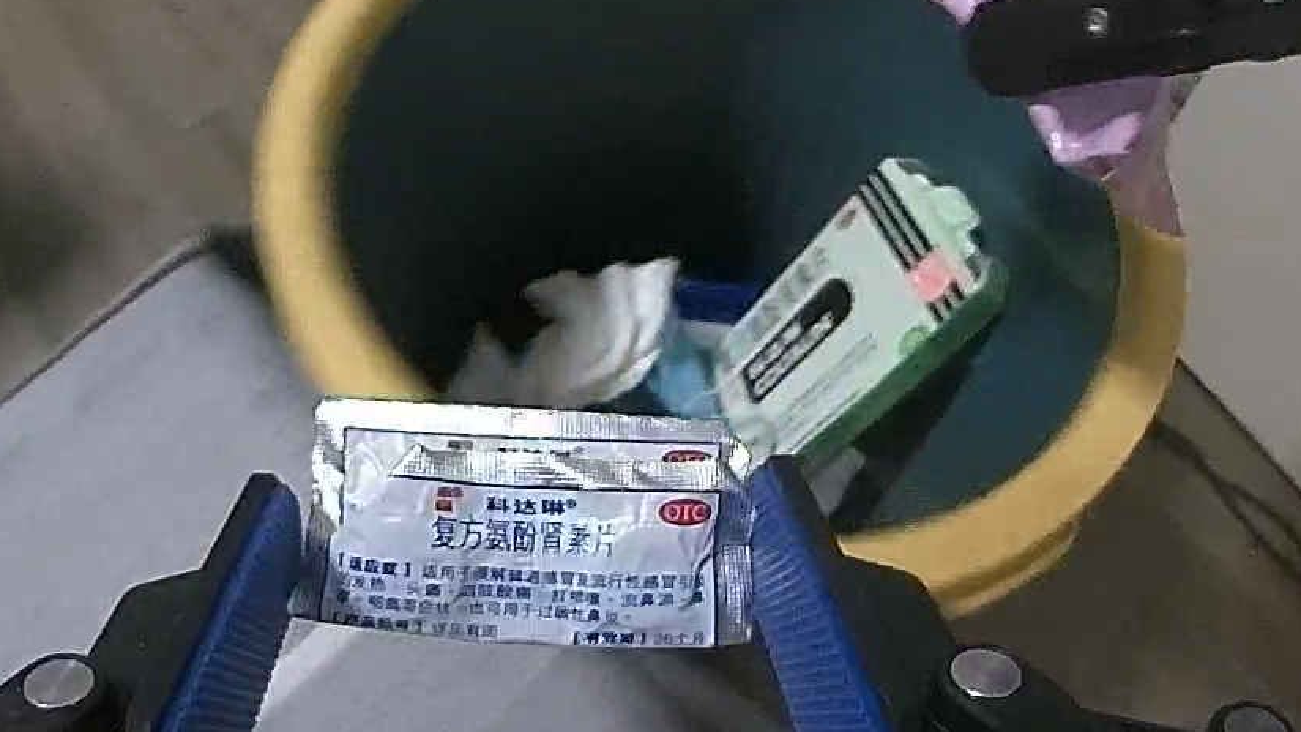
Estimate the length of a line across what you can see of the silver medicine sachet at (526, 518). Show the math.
Real size ≈ 3.1 cm
Opposite edges: (520, 642), (533, 407)
Size in pixels = √((533 − 520)² + (642 − 407)²) = 235 px
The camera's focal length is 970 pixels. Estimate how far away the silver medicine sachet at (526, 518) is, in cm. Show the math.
Depth = focal length × real size / size in pixels = 970 × 3.1 / 235 = 12.8 cm
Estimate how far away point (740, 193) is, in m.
0.432
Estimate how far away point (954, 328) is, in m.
0.319
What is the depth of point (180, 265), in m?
0.268
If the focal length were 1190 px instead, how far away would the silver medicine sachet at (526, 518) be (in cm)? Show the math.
Depth = focal length × real size / size in pixels = 1190 × 3.1 / 235 = 15.7 cm
